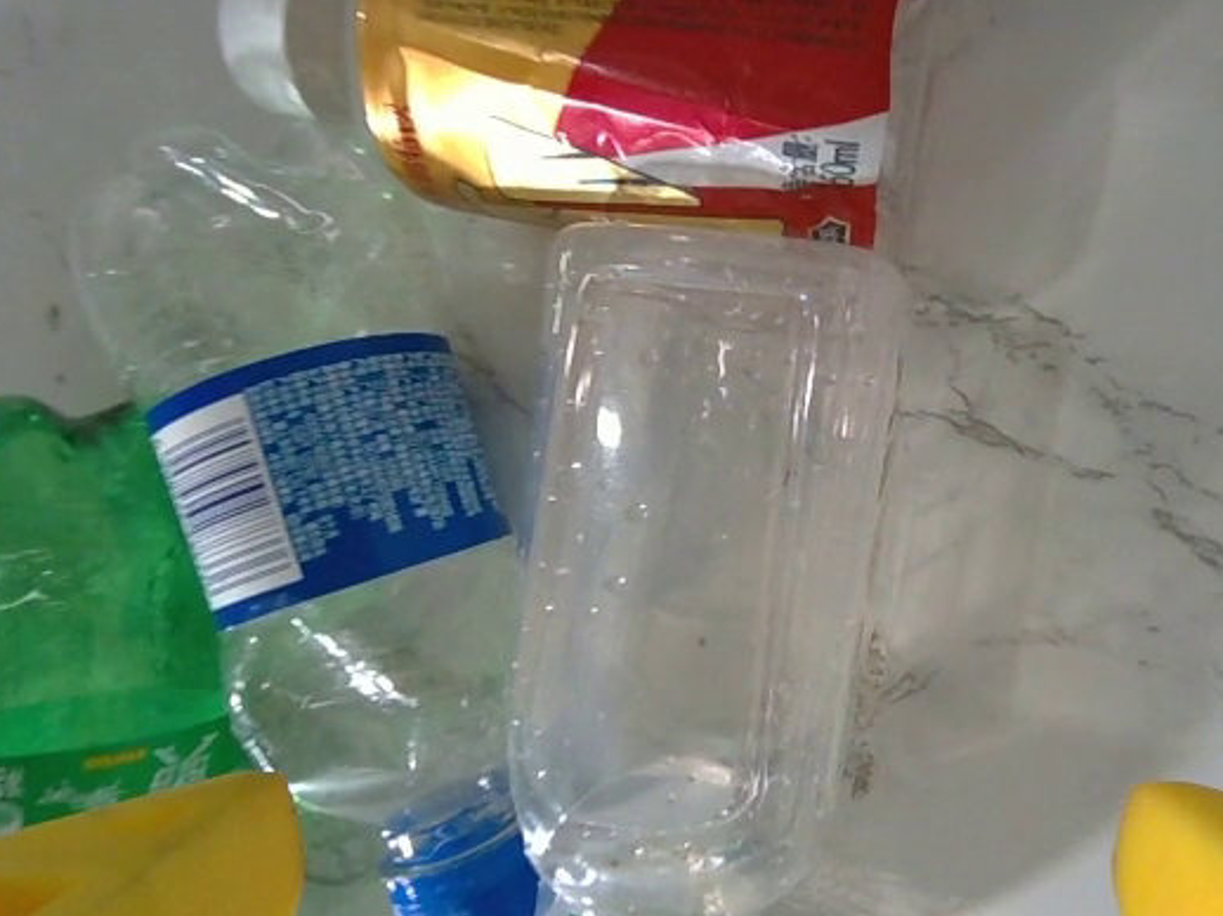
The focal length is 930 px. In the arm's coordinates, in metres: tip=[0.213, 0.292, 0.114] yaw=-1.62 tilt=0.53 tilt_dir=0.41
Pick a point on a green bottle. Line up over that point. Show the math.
Green bottle: at (86, 699)
Going straight down, the gripper lands at: (788, 726)
Error right in the picture ≈ -0.131 m
Error up in the picture ≈ -0.004 m
Picture right, in the arm's axes = (cos(yaw), sin(yaw)) = (cos(-1.62), sin(-1.62)) = (-0.049, -0.999)
Picture up, in the arm's axes = (-sin(yaw), cos(yaw)) = (0.999, -0.049)
Move = error right × picture right + error up × picture up = -0.131 × (-0.049, -0.999) + (-0.004) × (0.999, -0.049) = (0.002, 0.131) m
New position = tip + move = (0.213, 0.292) + (0.002, 0.131) = (0.215, 0.423) m
Length of the move = √(0.002² + 0.131²) = 0.131 m
Lined up before moving (within 0.02 m)? 0.131 ≥ 0.02, so no
